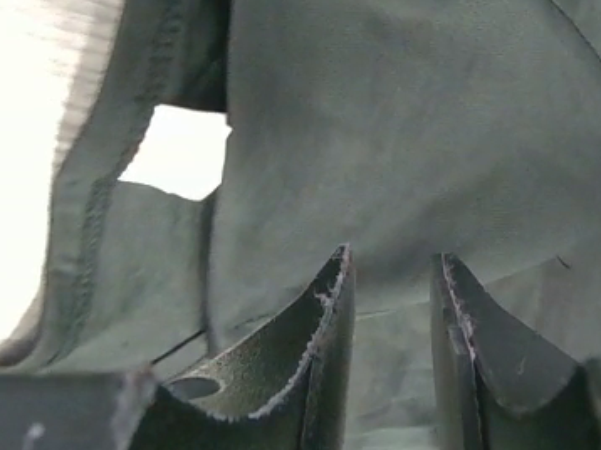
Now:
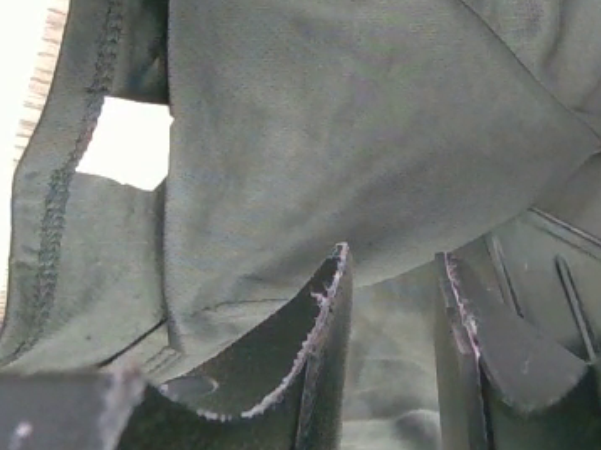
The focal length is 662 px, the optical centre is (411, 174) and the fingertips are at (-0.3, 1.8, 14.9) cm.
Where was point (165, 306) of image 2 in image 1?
[207, 316]
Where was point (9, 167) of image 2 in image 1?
[49, 171]
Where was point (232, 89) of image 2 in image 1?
[295, 96]
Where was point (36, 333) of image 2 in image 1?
[72, 342]
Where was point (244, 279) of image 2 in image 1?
[290, 292]
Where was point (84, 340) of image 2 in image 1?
[120, 347]
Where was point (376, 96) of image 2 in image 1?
[450, 105]
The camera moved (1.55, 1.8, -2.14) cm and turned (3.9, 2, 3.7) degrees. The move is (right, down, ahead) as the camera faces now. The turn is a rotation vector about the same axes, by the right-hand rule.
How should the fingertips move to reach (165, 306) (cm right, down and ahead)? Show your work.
Match in image 1: (207, 316)
Lens distortion: small
With the camera's turn undone = (207, 316) rotated by (-3.9, -2, -3.7) degrees = (189, 380)
Shift in y = 380 - 306 = 74 px
Pixels from centre = 380 - 174 = 206 px
Depth = (focal length · move down - pixels from centre · move ahead) / shift = (662 · 1.8 - 206 · (-2.14)) / 74 = (1191.6 - (-440.84)) / 74 = 1632.44 / 74 = 22.1 cm
Right of the camera = (x - centre x) · depth / focal length = (165 - 411) · 22.1 / 662 = -8.2 cm
Down from the camera = (y - centre y) · depth / focal length = (306 - 174) · 22.1 / 662 = 4.4 cm
From the fingertips = (right, down, depth) - fingertips = (-8.2, 4.4, 22.1) - (-0.3, 1.8, 14.9) = (-7.9, 2.6, 7.2) cm
Is that point where the fingertips would close? no
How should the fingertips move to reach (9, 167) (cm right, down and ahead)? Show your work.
Match in image 1: (49, 171)
Lens distortion: small
With the camera's turn undone = (49, 171) rotated by (-3.9, -2, -3.7) degrees = (19, 241)
Shift in y = 241 - 167 = 74 px
Pixels from centre = 241 - 174 = 67 px
Depth = (focal length · move down - pixels from centre · move ahead) / shift = (662 · 1.8 - 67 · (-2.14)) / 74 = (1191.6 - (-143.38)) / 74 = 1334.98 / 74 = 18.0 cm
Right of the camera ≈ -11.1 cm
Down from the camera ≈ -0.2 cm
From the fingertips = (right, down, depth) - fingertips = (-11.1, -0.2, 18.0) - (-0.3, 1.8, 14.9) = (-10.8, -2.0, 3.1) cm
Is that point where the fingertips would close? no
